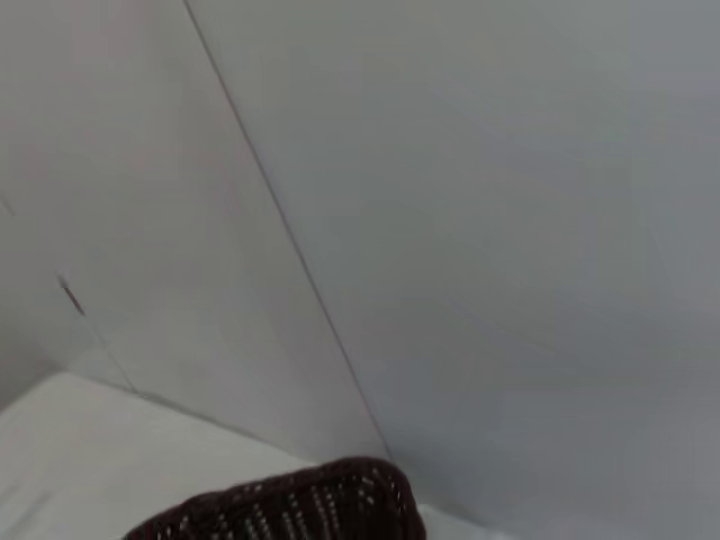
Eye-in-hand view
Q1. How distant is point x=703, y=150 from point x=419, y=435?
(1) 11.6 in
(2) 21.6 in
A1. (1) 11.6 in

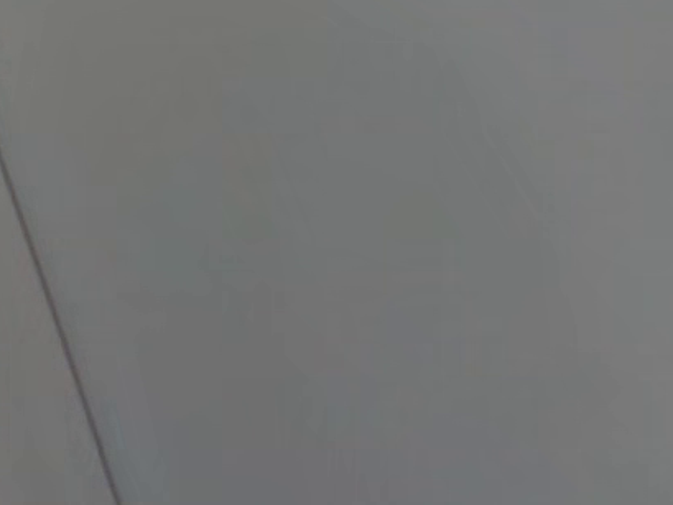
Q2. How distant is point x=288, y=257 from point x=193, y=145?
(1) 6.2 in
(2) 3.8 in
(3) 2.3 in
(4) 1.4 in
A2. (3) 2.3 in

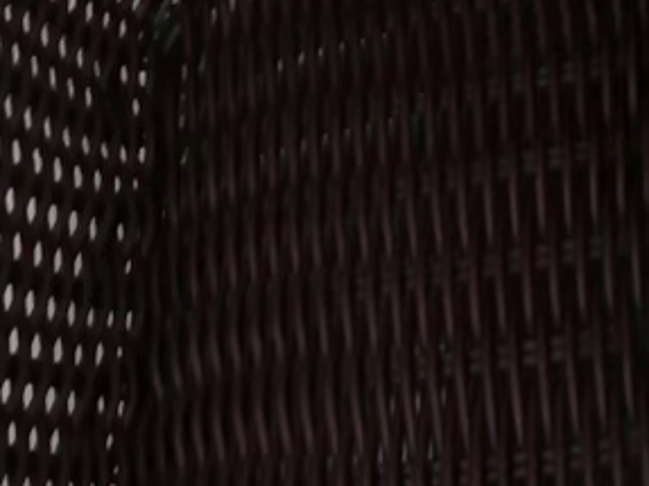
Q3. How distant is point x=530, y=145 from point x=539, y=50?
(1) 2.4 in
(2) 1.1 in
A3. (2) 1.1 in

